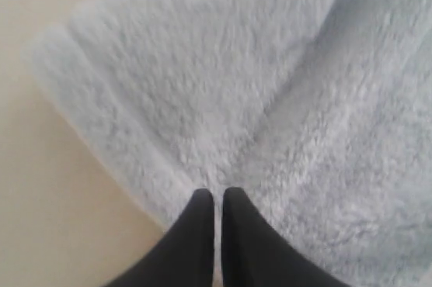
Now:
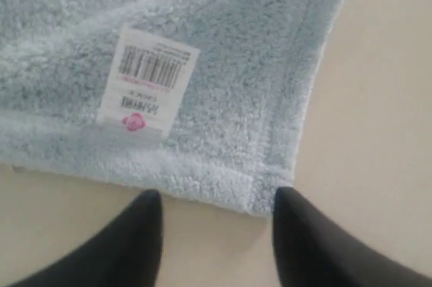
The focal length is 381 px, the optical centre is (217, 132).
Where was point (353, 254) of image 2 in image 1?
on the gripper
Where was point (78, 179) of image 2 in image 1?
out of view
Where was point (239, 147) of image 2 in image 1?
out of view
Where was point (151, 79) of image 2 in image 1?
out of view
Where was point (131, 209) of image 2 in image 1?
on the gripper
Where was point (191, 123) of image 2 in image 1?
out of view
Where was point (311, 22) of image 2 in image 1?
out of view
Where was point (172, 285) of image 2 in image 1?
out of view
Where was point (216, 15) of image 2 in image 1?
out of view
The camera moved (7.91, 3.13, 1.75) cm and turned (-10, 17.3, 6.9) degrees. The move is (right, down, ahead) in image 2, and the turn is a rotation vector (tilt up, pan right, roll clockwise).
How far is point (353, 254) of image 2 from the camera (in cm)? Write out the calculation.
Same point in image 1: it moves with the camera, so can't triangulate
Depth by eye ≈ 7.8 cm
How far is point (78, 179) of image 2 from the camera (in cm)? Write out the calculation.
Same point in image 1: out of view, so can't triangulate
Depth by eye ≈ 15.4 cm
